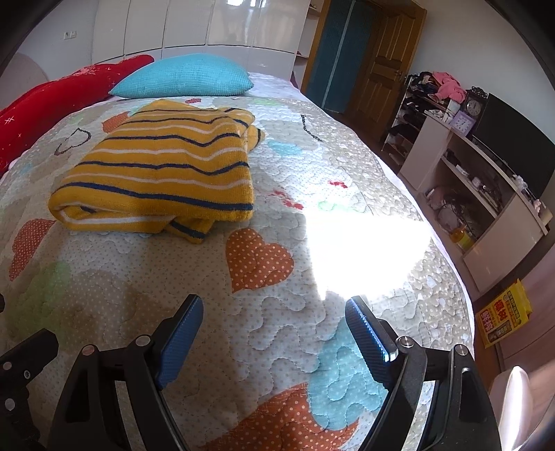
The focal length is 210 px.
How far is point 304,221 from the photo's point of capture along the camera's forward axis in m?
0.21

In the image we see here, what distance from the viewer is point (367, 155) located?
0.35 meters

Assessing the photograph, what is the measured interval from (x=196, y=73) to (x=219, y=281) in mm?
572

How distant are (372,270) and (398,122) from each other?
225.1cm

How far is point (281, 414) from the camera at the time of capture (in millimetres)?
98

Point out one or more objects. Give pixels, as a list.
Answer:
- dark screen (514, 138)
- wooden door (382, 62)
- yellow packet (503, 312)

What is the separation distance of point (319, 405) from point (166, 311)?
120 millimetres

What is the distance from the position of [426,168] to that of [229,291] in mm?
1605

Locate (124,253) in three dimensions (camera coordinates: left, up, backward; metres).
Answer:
(0.125, -0.012, -0.147)

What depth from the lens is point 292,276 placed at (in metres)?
0.16

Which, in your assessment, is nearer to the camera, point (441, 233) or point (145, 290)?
point (145, 290)

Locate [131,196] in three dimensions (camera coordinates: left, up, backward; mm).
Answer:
(110, 33, -136)

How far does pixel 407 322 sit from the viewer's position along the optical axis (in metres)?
0.15

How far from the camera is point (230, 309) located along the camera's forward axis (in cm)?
13.9

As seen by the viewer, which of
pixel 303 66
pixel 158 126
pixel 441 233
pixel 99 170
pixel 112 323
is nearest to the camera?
pixel 112 323

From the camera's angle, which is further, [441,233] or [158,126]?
[441,233]

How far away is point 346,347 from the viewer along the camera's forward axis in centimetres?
13.3

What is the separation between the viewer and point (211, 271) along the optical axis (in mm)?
155
